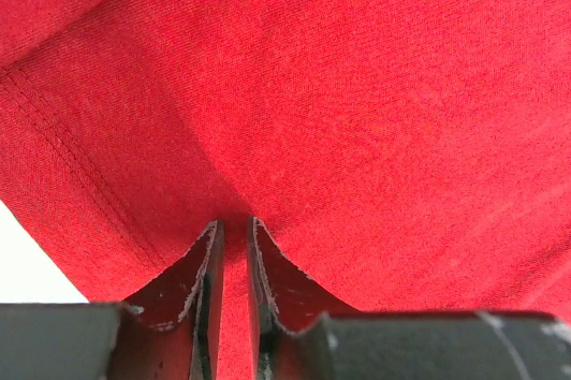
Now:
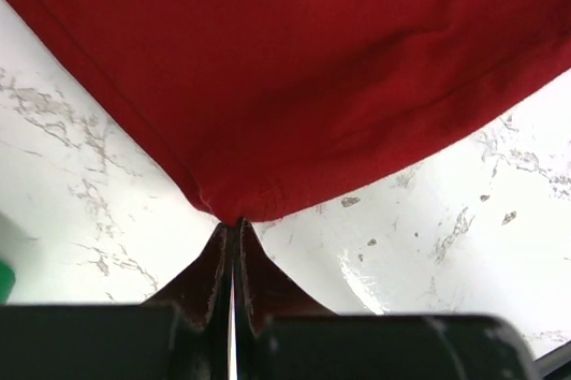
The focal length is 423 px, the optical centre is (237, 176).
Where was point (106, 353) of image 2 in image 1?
on the gripper
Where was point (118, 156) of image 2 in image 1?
hidden
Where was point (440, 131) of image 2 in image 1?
out of view
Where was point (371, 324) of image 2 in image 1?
on the gripper
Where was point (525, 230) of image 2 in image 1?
out of view
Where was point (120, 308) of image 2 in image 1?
on the gripper
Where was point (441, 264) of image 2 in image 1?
out of view
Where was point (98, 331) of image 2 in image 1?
on the gripper
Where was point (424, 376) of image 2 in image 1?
on the gripper
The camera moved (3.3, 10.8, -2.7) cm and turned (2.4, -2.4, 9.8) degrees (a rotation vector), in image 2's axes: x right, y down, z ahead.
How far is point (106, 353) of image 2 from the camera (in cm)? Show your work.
Match in image 1: it moves with the camera, so can't triangulate
Estimated depth ~ 3.2 cm
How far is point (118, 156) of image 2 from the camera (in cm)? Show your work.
Match in image 1: hidden, so can't triangulate
Estimated depth ~ 21.0 cm
